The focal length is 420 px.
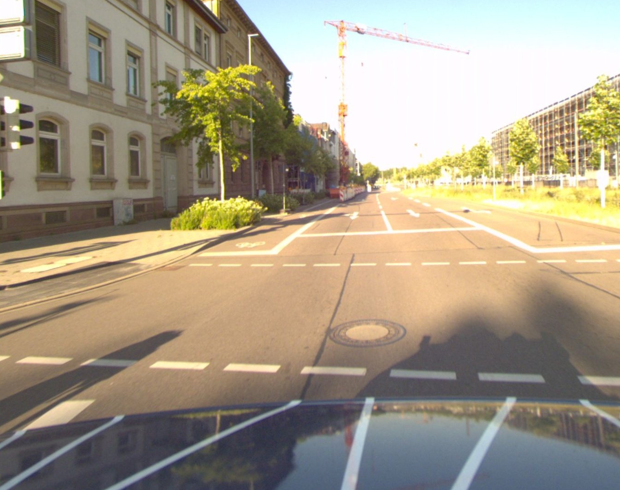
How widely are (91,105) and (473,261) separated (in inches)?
580

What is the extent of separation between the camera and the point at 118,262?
418 inches

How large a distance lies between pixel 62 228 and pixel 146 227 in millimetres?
3002

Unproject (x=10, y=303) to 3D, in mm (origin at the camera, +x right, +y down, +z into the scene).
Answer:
(-4560, 833, 7469)

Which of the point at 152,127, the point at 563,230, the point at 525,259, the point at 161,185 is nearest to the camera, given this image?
the point at 525,259

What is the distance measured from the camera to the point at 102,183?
1686cm

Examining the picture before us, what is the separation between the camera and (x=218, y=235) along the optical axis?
48.1 ft

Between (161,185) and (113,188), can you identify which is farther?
(161,185)

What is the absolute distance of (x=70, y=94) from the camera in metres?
15.1

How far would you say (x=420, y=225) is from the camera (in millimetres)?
15163

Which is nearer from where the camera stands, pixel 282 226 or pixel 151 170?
pixel 282 226

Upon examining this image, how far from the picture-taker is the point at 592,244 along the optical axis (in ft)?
29.9

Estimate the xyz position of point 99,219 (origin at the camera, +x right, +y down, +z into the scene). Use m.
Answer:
(-7.75, -1.11, 17.17)

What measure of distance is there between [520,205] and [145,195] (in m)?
17.6

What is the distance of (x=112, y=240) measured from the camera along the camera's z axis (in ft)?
45.3

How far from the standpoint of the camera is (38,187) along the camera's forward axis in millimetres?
14105

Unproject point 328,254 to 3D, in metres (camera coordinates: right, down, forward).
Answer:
(0.54, 0.19, 10.43)

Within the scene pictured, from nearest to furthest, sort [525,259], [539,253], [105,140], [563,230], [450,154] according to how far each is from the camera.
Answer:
[525,259], [539,253], [563,230], [105,140], [450,154]

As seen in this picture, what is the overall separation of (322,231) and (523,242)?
706 cm

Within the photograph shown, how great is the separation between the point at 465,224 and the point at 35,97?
1452 centimetres

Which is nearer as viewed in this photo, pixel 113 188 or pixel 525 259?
pixel 525 259

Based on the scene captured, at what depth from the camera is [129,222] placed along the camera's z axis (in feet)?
59.5

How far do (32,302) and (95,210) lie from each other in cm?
1005
